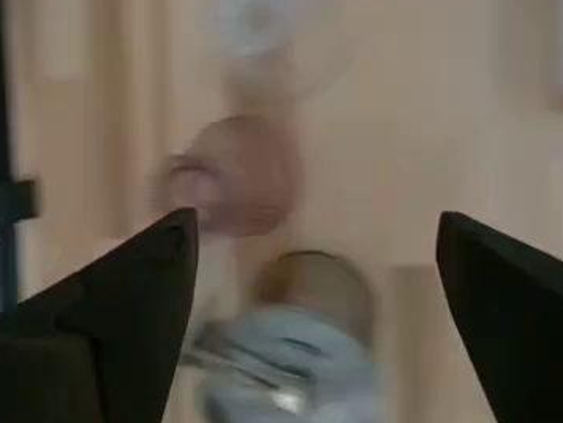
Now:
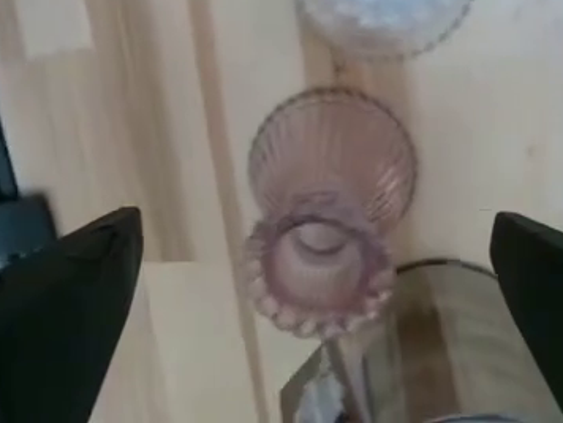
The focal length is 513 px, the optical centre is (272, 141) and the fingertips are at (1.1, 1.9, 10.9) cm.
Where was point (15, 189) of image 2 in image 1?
[17, 174]
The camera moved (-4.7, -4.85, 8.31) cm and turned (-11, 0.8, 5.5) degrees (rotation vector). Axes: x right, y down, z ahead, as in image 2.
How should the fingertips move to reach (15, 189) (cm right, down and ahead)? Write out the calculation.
Match in image 1: (17, 174)
Lens distortion: small
Corrected for the turn = (17, 174) rotated by (11, -0.8, -5.5) degrees = (7, 100)
Parallax in y = 100 − 189 = -89 px
Pixels from centre = 100 − 141 = -41 px
Depth = (focal length × move down − pixels from centre × move ahead) / parallax = (513 × (-4.85) − (-41) × 8.31) / (-89) = (-2488.05 − (-340.71)) / (-89) = -2147.34 / (-89) = 24.1 cm
Right of the camera = (x − centre x) × depth / focal length = (15 − 272) × 24.1 / 513 = -12.1 cm
Down from the camera = (y − centre y) × depth / focal length = (189 − 141) × 24.1 / 513 = 2.3 cm
Offset = (right, down, depth) − fingertips = (-12.1, 2.3, 24.1) − (1.1, 1.9, 10.9) = (-13.2, 0.4, 13.2) cm
Would closing now pinch that exact spot? no
